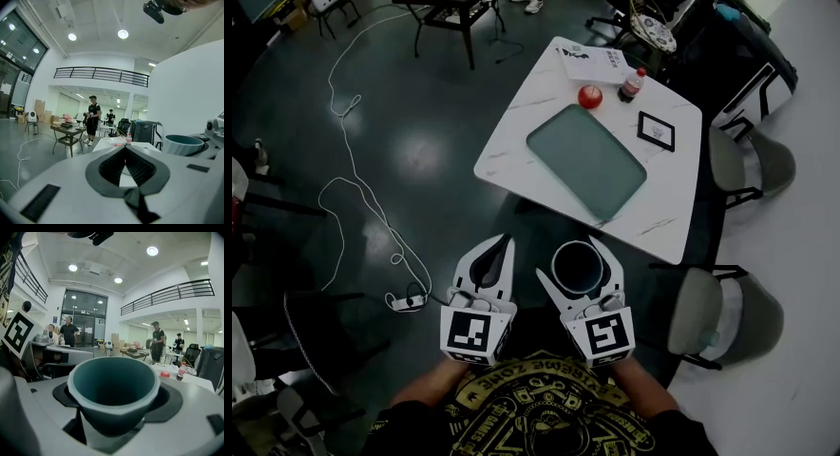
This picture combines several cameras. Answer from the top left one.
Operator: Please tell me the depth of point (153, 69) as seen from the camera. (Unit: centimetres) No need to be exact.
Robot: About 265 centimetres
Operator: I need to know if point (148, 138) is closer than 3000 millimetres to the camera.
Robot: Yes
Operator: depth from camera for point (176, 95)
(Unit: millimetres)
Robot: About 1249 millimetres
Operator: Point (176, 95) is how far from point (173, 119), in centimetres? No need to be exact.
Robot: About 61 centimetres
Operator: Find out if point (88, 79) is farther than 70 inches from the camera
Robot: Yes
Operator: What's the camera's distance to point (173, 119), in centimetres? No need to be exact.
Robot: About 130 centimetres
